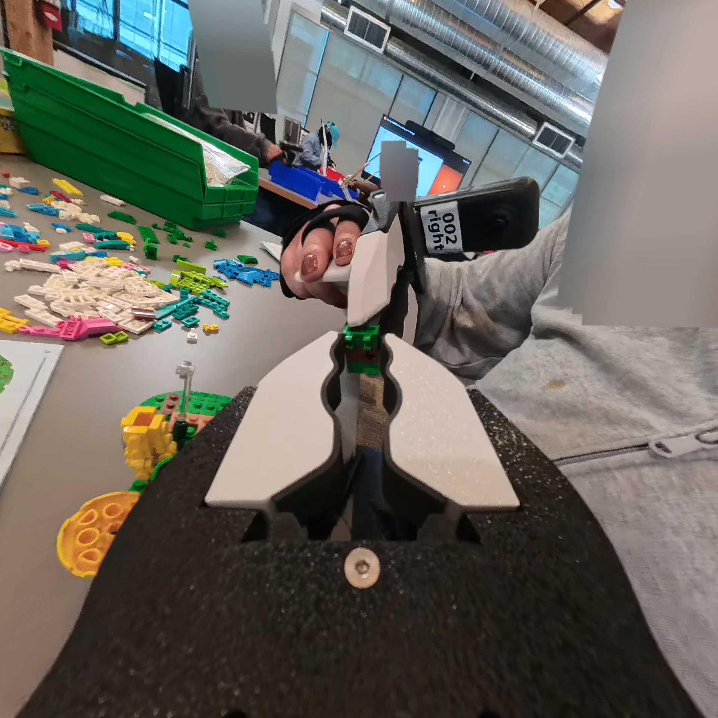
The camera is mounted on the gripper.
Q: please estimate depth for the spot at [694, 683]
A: Around 4.6 inches.
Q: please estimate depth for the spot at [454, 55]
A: Around 160.6 inches.
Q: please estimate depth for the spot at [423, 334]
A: Around 15.7 inches.
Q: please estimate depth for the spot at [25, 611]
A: Around 4.4 inches.
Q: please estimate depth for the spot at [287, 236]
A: Around 9.9 inches.
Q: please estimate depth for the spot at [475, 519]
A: Around 2.4 inches.
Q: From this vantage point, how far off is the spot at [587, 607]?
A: The spot at [587, 607] sits about 1.9 inches away.
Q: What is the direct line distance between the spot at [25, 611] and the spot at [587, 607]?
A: approx 7.2 inches
